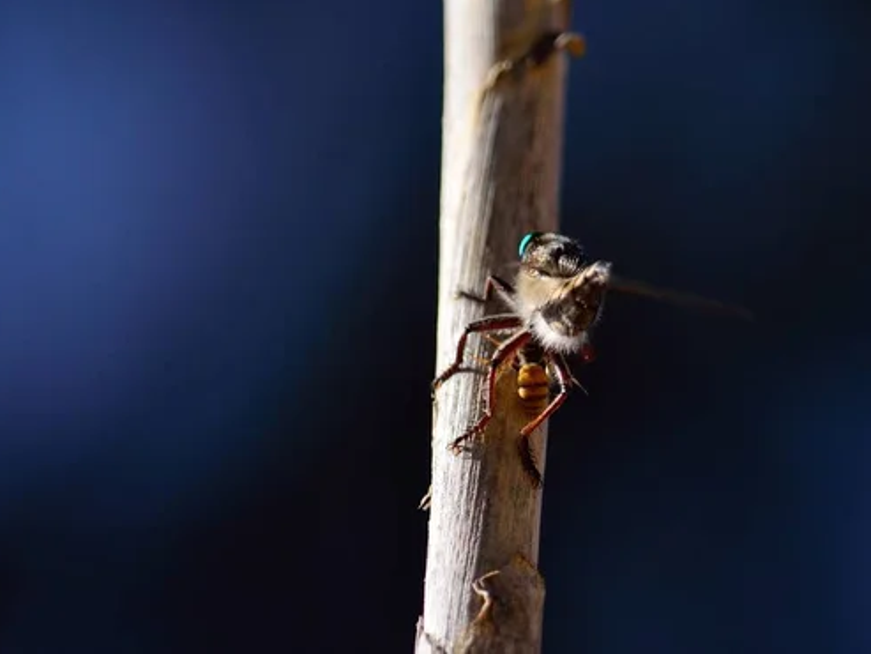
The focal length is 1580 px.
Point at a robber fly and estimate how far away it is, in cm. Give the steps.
Position in the image: (550, 327)
Edge pixels: (451, 444), (610, 267)
Size in pixels = √((610 - 451)² + (444 - 267)²) = 238 px
Physical size ≈ 1.6 cm
Distance from the camera = focal length · physical size / size in pixels = 1580 · 1.6 / 238 = 10.6 cm
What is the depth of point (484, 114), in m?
0.09
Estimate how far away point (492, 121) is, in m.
0.09
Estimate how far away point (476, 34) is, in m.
0.09
